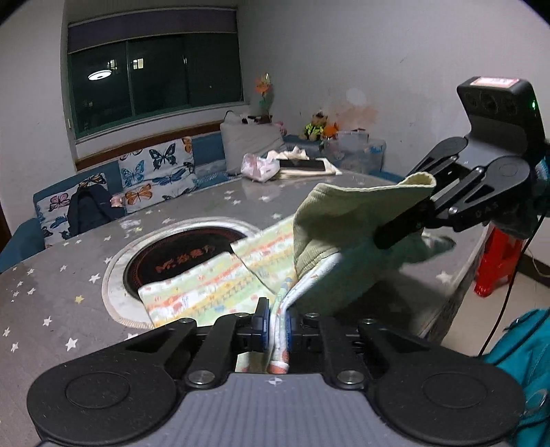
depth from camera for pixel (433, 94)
1.28 m
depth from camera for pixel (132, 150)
1.92 m
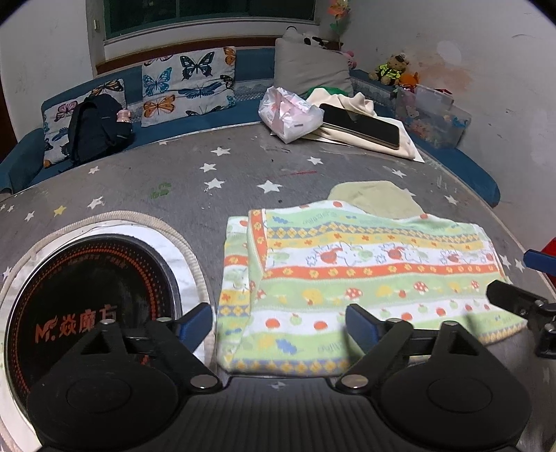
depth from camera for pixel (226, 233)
0.25 m
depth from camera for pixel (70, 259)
0.24 m
